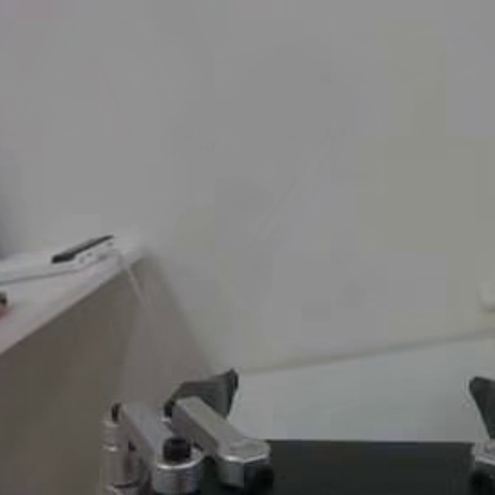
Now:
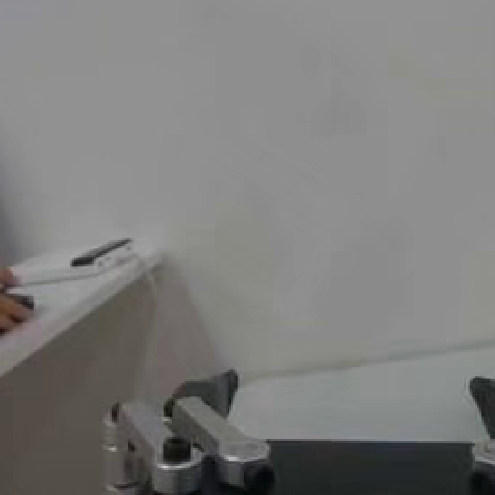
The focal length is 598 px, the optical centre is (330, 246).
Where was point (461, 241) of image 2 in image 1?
[442, 234]
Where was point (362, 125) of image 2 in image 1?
[341, 119]
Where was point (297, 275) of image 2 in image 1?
[279, 270]
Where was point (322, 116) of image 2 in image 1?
[302, 110]
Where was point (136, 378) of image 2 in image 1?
[119, 376]
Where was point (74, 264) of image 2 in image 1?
[55, 261]
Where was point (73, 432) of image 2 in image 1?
[57, 431]
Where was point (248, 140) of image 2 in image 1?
[228, 134]
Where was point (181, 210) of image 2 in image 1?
[162, 206]
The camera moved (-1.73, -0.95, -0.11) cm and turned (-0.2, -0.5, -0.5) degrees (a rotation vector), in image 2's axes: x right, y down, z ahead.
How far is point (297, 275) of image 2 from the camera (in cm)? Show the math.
Same point in image 1: (279, 270)
Lens distortion: small
Without the rotation = (279, 270) rotated by (0.2, 0.5, 0.5) degrees = (284, 267)
Shift in x = 284 - 297 = -13 px
Pixels from centre = 284 - 330 = -46 px
Depth = (focal length * move right - pixels from centre * move ahead) / shift = (598 * (-1.73) - (-46) * (-0.11)) / (-13) = (-1034.54 - 5.06) / (-13) = -1039.6 / (-13) = 80.0 cm
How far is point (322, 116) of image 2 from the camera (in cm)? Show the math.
Same point in image 1: (302, 110)
Lens distortion: small
Without the rotation = (302, 110) rotated by (0.2, 0.5, 0.5) degrees = (308, 108)
Shift in x = 308 - 322 = -14 px
Pixels from centre = 308 - 330 = -22 px
Depth = (focal length * move right - pixels from centre * move ahead) / shift = (598 * (-1.73) - (-22) * (-0.11)) / (-14) = (-1034.54 - 2.42) / (-14) = -1036.96 / (-14) = 74.1 cm
